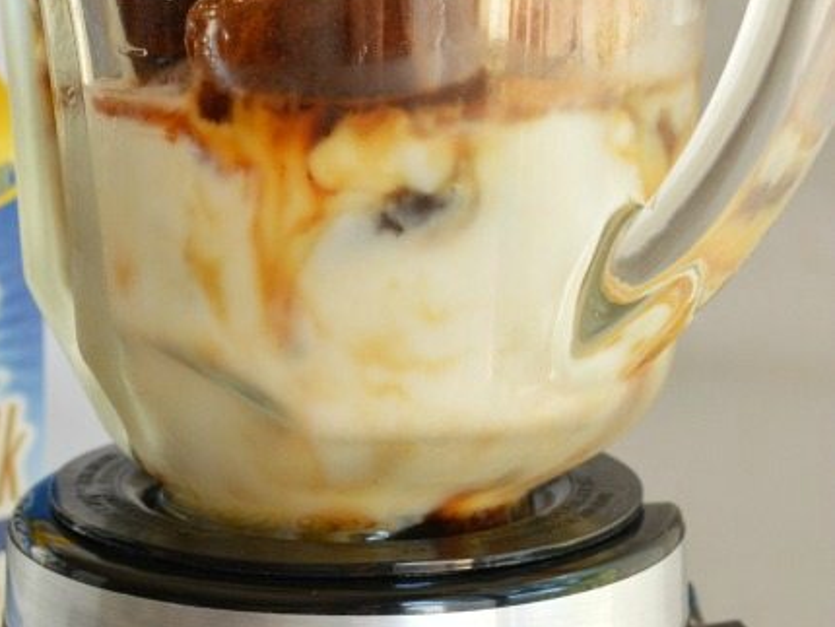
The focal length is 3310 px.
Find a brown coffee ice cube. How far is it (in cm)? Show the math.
Location: (346, 28)
Endpoints: (191, 55), (474, 4)
Span in pixels = √((474 - 191)² + (55 - 4)²) = 288 px
True span ≈ 5.4 cm
Depth = focal length · true span / span in pixels = 3310 · 5.4 / 288 = 62.1 cm
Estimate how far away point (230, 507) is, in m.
0.663
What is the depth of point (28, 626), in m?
0.665
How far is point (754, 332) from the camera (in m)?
0.942
